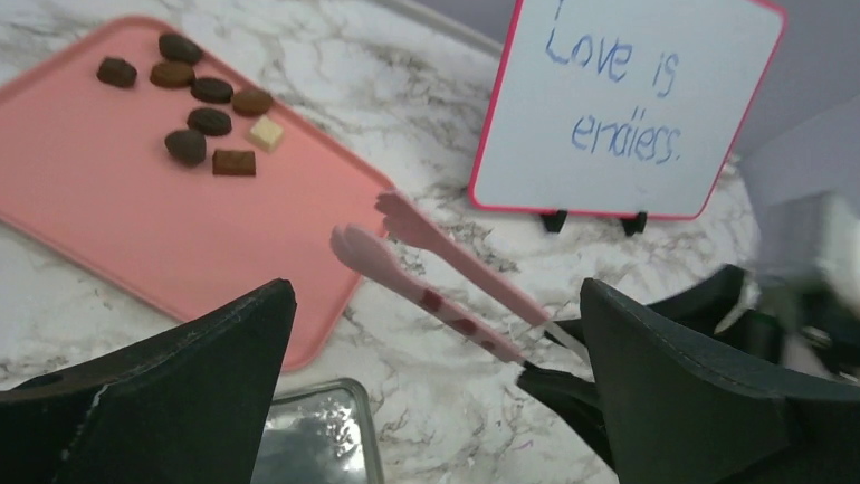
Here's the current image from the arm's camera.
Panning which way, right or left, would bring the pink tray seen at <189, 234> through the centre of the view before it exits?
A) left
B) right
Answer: A
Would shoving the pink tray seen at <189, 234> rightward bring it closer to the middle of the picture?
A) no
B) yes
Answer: B
